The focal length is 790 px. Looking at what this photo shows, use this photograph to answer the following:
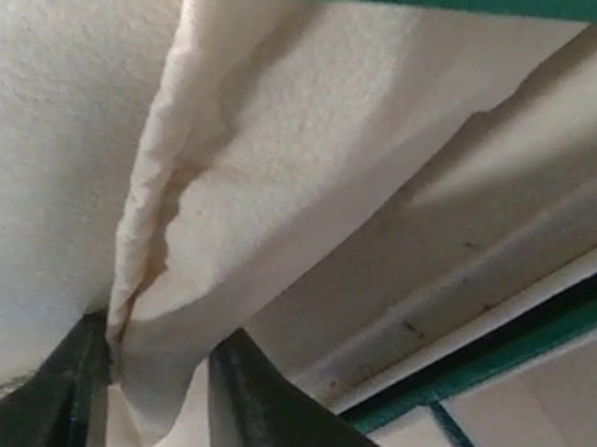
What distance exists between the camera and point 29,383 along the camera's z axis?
101 mm

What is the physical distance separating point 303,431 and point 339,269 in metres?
0.045

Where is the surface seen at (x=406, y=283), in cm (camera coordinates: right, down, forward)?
(1.6, 1.0, 12.7)

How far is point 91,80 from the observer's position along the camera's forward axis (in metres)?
0.075

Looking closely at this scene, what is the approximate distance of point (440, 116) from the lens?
94 mm

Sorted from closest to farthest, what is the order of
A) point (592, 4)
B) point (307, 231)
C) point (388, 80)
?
point (592, 4), point (388, 80), point (307, 231)

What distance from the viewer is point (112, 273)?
11.5 centimetres

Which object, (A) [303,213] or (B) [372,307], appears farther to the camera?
(B) [372,307]

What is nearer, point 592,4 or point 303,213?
point 592,4

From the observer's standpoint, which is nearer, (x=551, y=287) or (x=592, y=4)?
(x=592, y=4)

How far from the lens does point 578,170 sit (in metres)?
0.103

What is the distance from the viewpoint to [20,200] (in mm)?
89

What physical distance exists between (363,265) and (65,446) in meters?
0.058

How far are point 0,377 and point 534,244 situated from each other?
0.310 feet

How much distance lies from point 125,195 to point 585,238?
58 mm

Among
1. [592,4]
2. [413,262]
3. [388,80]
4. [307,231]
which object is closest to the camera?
[592,4]

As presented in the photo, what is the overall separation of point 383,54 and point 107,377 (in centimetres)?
8.1

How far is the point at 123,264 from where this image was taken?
0.347ft

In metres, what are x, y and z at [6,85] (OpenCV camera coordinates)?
(-0.028, -0.013, 0.071)

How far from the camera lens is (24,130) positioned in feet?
0.255

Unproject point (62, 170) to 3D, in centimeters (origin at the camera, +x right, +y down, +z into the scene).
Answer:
(-2.7, -0.6, 8.7)

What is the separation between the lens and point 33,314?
118 millimetres
